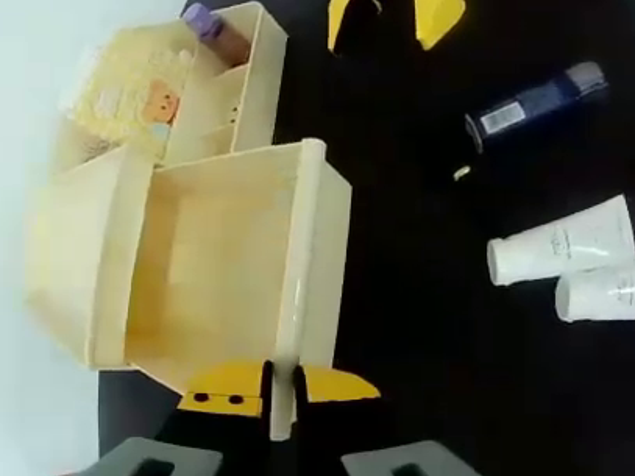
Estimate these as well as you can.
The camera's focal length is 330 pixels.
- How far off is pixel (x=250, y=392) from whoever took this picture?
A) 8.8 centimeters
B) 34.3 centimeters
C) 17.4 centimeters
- A
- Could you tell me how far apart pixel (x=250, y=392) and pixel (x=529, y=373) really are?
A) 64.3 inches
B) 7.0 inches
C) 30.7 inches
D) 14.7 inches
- B
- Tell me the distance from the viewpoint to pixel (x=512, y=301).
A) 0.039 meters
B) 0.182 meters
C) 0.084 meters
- B
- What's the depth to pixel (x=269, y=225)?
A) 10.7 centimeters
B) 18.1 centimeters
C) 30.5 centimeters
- B
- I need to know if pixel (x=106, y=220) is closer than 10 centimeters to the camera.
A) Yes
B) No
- B
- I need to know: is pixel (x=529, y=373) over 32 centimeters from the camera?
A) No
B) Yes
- A
